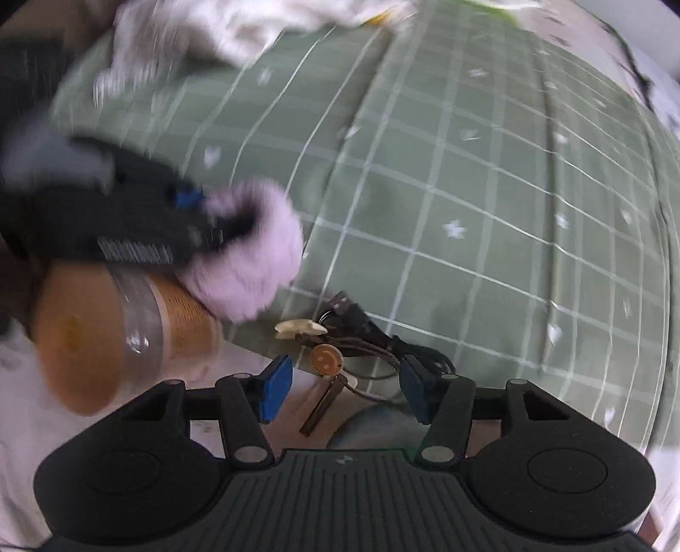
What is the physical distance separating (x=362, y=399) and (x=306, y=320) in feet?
0.204

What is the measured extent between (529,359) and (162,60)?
17.13 inches

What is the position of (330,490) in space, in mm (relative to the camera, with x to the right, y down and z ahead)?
(-3, 36, 48)

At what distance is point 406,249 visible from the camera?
0.688ft

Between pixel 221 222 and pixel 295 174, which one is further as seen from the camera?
pixel 295 174

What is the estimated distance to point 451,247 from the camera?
0.211 meters

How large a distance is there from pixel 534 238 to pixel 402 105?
155mm

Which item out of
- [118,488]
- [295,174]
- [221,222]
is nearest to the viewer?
[118,488]

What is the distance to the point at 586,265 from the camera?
21.2 centimetres

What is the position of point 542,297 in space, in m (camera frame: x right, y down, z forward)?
(0.149, 0.008, 0.205)

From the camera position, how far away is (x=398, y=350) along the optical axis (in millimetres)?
193

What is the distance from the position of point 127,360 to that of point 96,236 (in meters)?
0.049

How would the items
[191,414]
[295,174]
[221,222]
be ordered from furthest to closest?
[295,174] → [221,222] → [191,414]

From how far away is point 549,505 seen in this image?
3.7 cm

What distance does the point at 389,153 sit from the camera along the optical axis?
223mm

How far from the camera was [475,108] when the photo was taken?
24.1 cm

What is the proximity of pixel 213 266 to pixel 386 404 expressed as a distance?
0.133 m

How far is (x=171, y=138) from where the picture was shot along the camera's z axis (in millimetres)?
221

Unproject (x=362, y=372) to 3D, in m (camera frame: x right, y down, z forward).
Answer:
(0.011, 0.054, 0.195)

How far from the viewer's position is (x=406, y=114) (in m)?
0.234

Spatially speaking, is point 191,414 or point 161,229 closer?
point 191,414

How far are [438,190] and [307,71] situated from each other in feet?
0.542

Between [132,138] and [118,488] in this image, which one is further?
[132,138]
